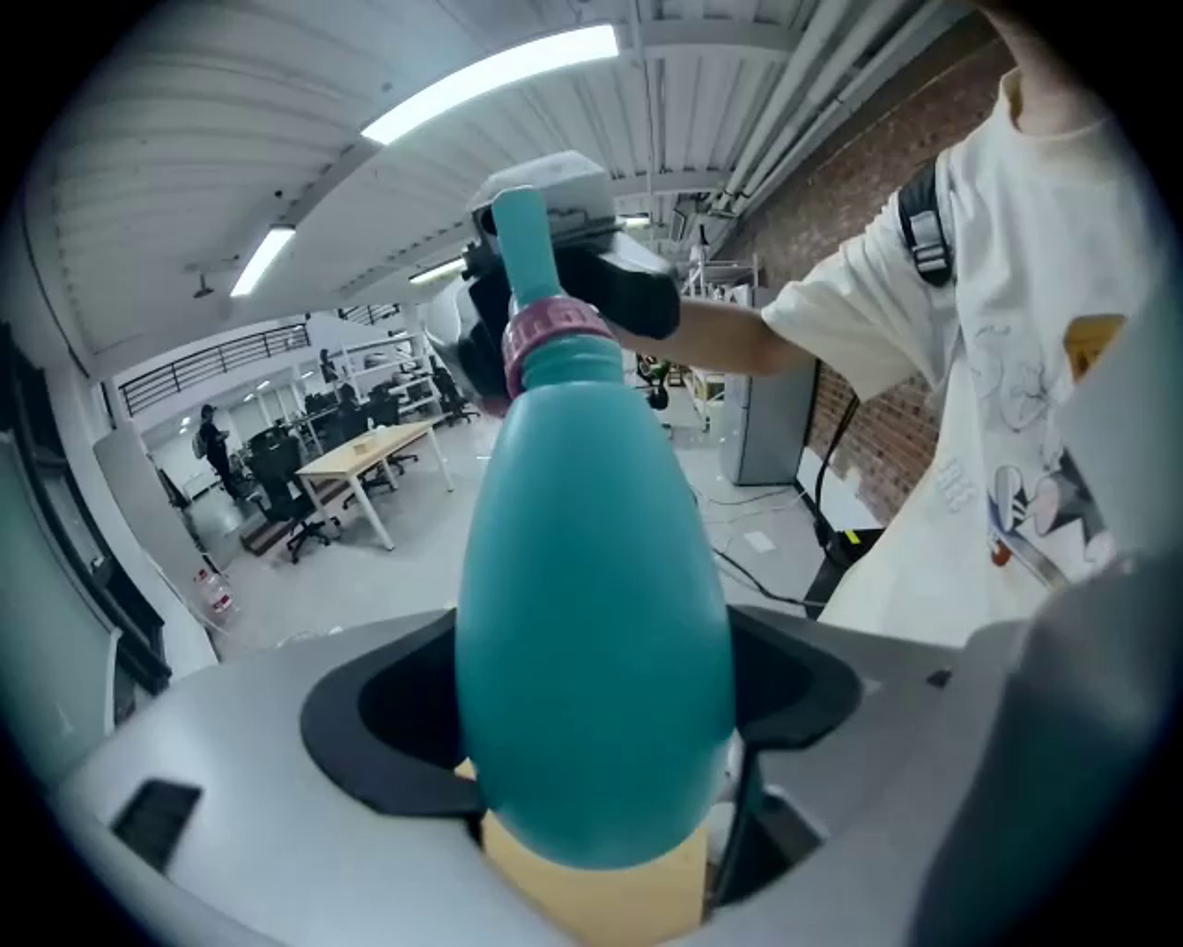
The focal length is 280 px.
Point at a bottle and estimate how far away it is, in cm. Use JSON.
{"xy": [588, 631], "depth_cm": 5.9}
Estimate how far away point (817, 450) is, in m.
1.852
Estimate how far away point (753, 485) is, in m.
2.284
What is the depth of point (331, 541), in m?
2.224
